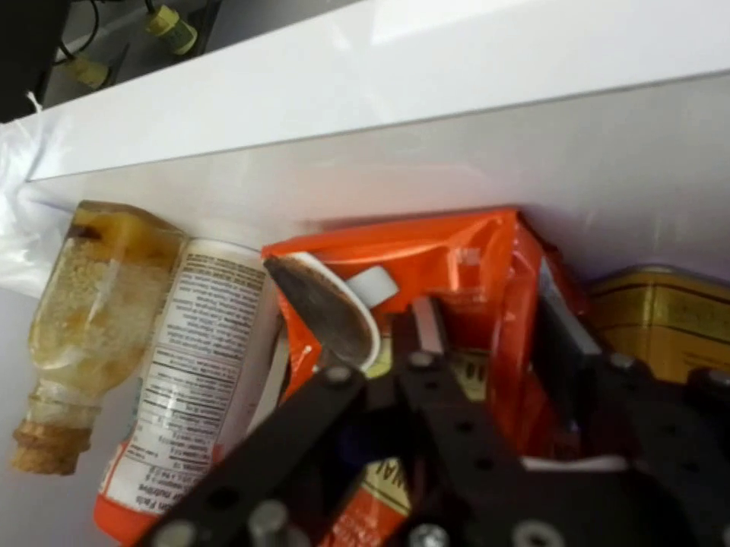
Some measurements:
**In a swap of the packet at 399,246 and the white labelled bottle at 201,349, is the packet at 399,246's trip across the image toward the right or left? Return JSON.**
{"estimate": "left"}

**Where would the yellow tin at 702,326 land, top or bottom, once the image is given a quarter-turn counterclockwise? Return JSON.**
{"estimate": "top"}

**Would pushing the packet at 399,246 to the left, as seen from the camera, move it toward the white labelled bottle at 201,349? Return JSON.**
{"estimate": "yes"}

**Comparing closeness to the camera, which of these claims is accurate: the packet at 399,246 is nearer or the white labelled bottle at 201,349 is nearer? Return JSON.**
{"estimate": "the packet is nearer"}

